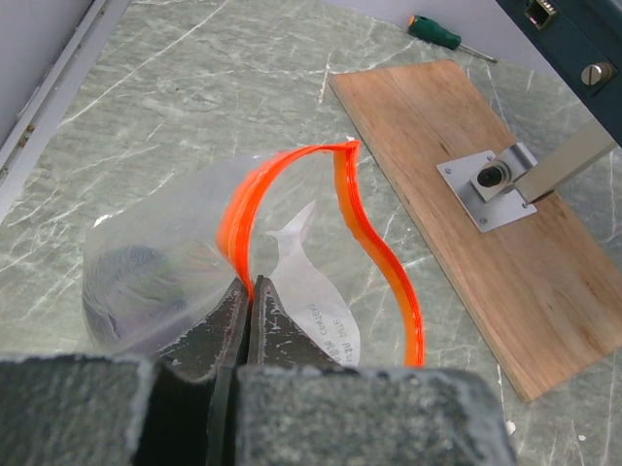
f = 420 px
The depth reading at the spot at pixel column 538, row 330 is 462 mm.
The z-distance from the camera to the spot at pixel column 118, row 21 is 515 mm.
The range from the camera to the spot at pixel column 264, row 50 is 566 mm.
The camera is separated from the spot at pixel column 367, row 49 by 631 mm.
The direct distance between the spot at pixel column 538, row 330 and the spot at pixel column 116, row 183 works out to 467 mm.
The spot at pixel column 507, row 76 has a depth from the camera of 701 mm.
